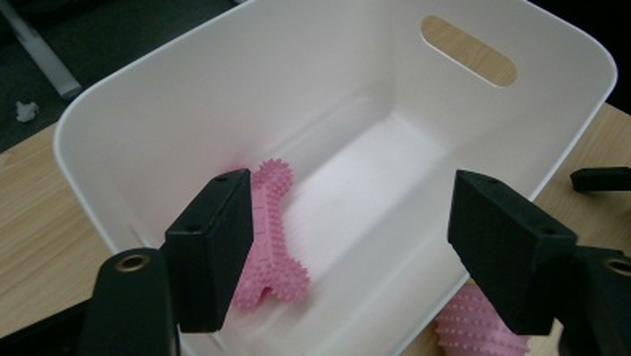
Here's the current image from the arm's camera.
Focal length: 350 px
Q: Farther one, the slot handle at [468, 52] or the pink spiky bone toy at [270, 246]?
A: The slot handle
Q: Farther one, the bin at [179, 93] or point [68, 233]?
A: Point [68, 233]
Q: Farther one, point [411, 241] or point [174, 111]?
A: Point [411, 241]
